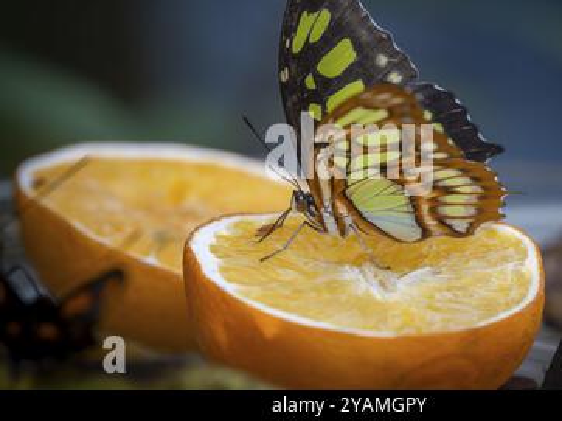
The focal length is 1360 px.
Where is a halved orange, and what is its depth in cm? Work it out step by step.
Location: (365, 306)
Edge pixels: (188, 297), (539, 316)
Span in pixels = √((539 − 188)² + (316 − 297)²) = 352 px
Real span ≈ 6.9 cm
Distance = focal length × real span / span in pixels = 1360 × 6.9 / 352 = 26.7 cm
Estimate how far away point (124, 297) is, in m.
0.30
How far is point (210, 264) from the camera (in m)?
0.27
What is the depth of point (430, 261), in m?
0.29
